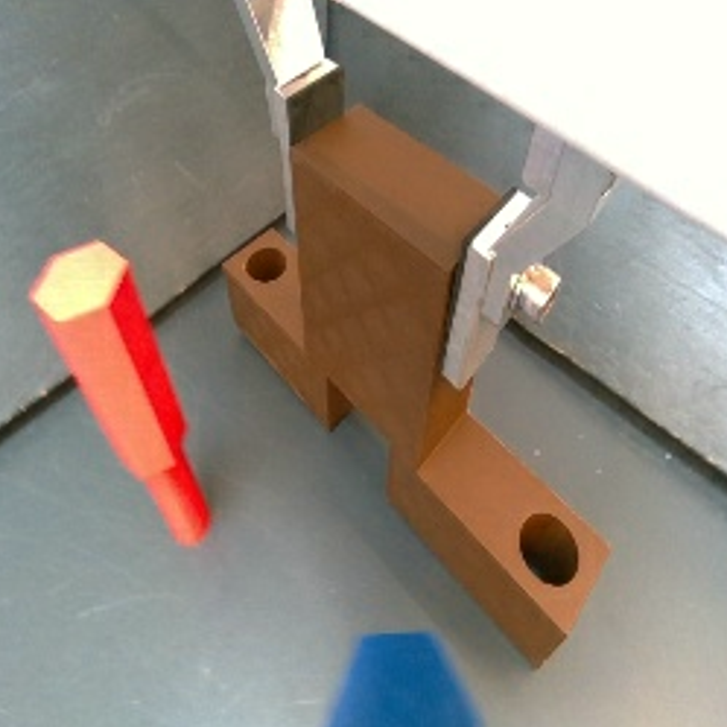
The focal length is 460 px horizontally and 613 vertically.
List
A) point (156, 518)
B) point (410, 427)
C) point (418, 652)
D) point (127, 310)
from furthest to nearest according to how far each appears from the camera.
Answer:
1. point (156, 518)
2. point (410, 427)
3. point (127, 310)
4. point (418, 652)

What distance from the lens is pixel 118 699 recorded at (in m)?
0.154

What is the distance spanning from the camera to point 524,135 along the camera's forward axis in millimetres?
237

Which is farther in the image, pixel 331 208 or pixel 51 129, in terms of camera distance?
pixel 51 129

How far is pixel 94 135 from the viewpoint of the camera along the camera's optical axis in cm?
22.5

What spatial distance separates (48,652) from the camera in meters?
0.162

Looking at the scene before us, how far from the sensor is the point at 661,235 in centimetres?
20.6

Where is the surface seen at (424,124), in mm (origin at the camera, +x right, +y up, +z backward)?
(35, 104, -266)

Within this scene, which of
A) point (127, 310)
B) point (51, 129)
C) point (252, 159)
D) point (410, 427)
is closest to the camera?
point (127, 310)

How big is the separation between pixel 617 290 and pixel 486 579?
0.394 feet

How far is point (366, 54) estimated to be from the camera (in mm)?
288

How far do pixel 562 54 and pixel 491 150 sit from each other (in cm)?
19.0

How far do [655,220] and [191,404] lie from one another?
0.224m

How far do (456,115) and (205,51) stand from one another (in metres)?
0.145

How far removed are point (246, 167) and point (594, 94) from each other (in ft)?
0.775

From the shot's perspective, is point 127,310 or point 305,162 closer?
point 127,310

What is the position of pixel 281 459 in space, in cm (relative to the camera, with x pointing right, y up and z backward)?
(-3.6, -3.2, -20.3)

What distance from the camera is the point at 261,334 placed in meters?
0.228

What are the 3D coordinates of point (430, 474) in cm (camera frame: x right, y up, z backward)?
(2.5, -3.2, -17.4)

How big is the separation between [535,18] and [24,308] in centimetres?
23.2

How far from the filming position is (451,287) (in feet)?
0.403

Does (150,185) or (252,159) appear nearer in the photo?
(150,185)

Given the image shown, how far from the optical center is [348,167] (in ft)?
0.461
